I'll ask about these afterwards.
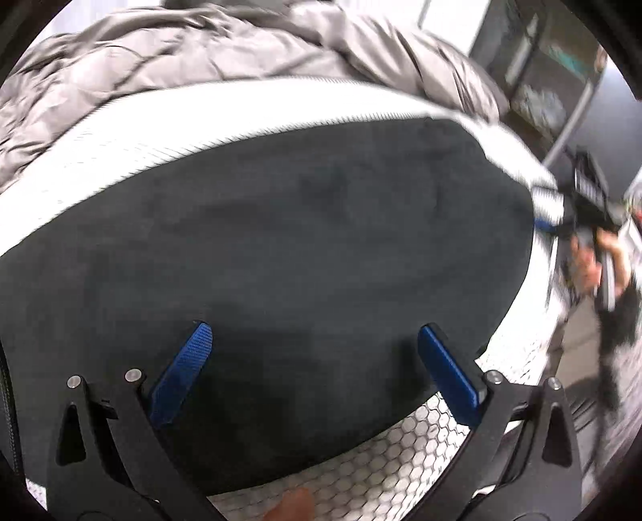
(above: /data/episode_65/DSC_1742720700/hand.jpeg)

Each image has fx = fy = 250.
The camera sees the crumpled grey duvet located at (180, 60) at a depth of 0.385m.
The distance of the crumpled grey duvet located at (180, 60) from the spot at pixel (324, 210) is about 0.559m.
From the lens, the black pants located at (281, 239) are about 0.176m away.
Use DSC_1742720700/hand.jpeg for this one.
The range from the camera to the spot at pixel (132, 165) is 0.230m.
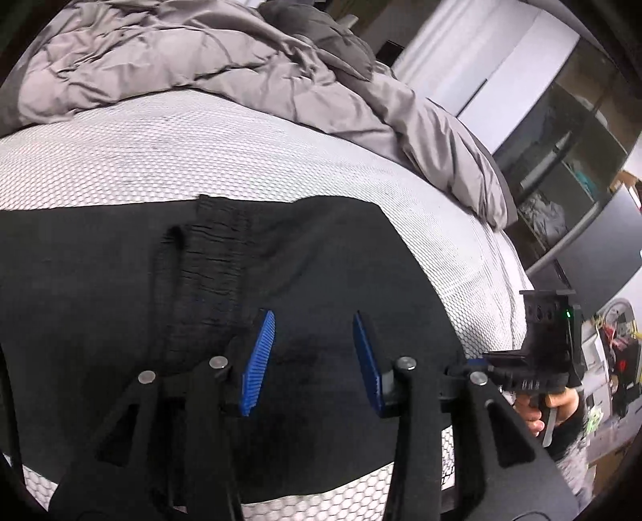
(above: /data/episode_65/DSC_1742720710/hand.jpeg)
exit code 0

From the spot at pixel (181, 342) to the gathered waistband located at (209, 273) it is 0.063m.
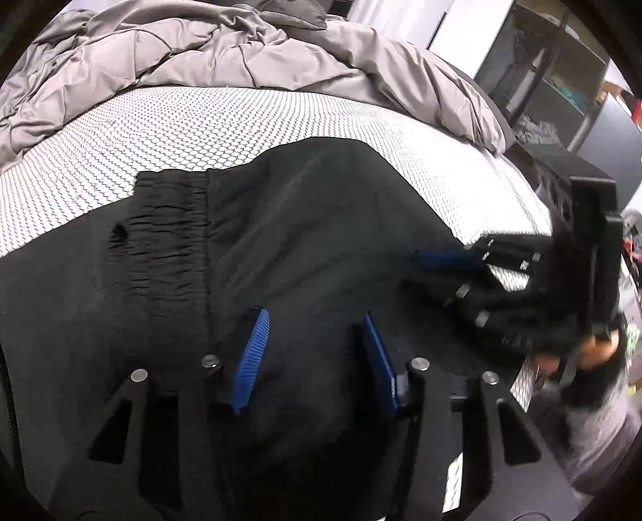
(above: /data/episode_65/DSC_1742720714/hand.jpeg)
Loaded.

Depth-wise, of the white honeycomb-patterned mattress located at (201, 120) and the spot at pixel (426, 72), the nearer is the white honeycomb-patterned mattress located at (201, 120).
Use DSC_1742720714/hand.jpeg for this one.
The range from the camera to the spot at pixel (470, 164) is 0.496m.
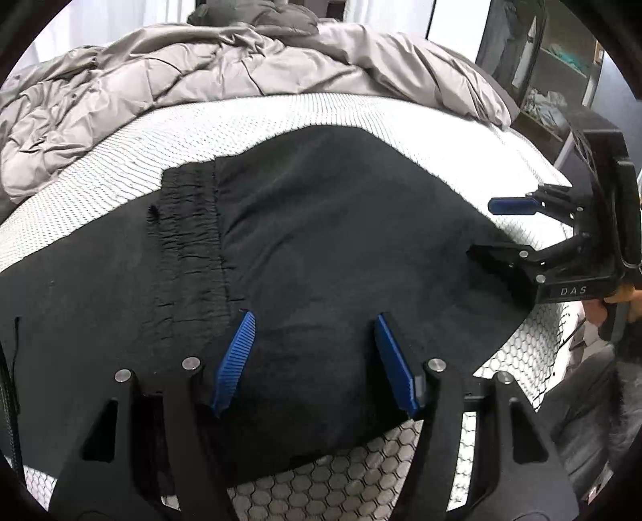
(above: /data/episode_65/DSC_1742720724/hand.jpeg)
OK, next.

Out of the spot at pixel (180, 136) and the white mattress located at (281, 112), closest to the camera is the spot at pixel (180, 136).
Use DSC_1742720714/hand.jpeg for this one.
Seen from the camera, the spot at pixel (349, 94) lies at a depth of 0.547m.
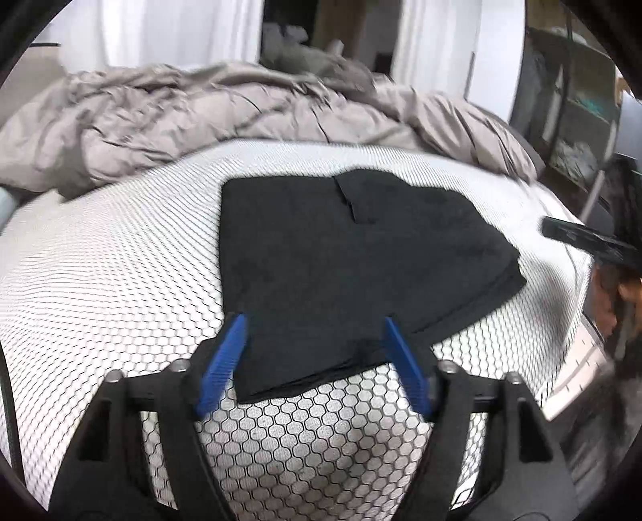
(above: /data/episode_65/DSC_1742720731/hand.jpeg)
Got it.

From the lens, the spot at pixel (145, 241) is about 0.273m away.
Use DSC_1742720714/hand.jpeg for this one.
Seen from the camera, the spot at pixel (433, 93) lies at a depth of 0.544m.
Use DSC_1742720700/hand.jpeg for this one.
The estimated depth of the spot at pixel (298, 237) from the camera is 0.180m.
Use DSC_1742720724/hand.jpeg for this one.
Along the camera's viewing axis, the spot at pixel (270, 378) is 0.124m out.
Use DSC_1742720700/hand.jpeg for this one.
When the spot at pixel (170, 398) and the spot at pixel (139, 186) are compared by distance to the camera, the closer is the spot at pixel (170, 398).
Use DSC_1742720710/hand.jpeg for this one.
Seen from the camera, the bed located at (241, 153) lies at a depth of 0.343m.
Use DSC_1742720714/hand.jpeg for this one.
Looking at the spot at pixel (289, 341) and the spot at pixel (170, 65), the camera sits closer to the spot at pixel (289, 341).
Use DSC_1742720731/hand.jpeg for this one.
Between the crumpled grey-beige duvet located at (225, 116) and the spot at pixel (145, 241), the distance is 0.461m.
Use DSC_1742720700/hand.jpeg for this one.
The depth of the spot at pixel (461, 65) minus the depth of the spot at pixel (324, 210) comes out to 0.295m.
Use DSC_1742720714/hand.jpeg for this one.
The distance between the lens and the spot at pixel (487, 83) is 1.262m.
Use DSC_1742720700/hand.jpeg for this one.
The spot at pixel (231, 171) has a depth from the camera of 0.210m.
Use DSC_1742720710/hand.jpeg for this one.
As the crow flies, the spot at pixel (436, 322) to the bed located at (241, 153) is 0.355m.
